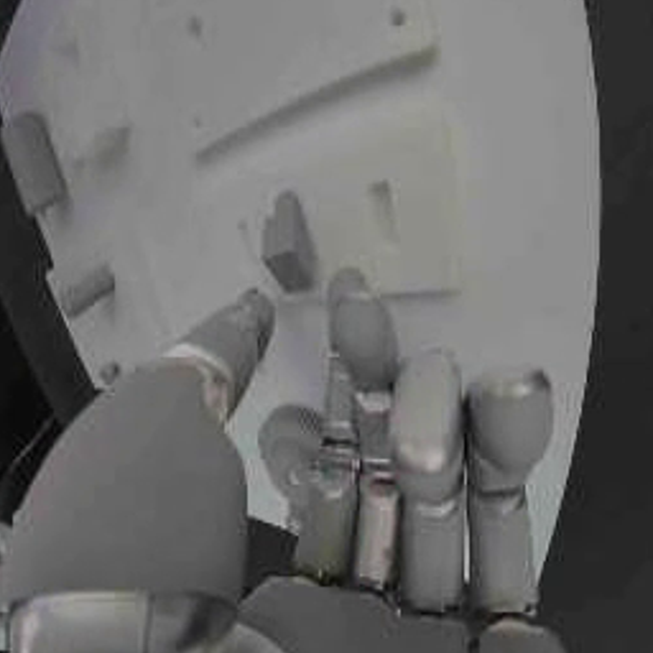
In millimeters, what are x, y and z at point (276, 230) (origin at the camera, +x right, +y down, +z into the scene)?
(-18, -28, 124)

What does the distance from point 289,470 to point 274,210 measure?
11.9cm

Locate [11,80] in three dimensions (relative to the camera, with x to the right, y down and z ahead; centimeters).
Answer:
(-25.6, -18.2, 19.1)

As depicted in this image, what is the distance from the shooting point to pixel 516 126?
102 millimetres

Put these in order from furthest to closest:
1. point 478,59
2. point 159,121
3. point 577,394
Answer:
point 159,121 → point 577,394 → point 478,59

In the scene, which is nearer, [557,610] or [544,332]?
[544,332]

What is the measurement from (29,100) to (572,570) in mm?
462

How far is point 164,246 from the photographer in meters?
0.189

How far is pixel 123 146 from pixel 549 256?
216 millimetres

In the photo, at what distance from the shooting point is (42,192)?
19.0cm

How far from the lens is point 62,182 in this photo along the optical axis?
0.672 ft

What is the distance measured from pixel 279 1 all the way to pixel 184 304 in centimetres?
14.5

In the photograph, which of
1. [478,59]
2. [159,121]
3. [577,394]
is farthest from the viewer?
[159,121]

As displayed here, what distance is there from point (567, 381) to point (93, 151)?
26.0 cm

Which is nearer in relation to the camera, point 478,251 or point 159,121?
point 478,251

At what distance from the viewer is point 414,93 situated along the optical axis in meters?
0.113

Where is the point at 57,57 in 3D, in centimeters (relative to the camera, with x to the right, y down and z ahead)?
(-15.7, -14.0, 14.9)

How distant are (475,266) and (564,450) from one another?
0.080m

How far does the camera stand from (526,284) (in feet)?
0.392

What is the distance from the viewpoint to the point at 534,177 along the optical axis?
10.6cm

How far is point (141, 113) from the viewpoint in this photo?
6.22 inches

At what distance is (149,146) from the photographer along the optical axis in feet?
0.542
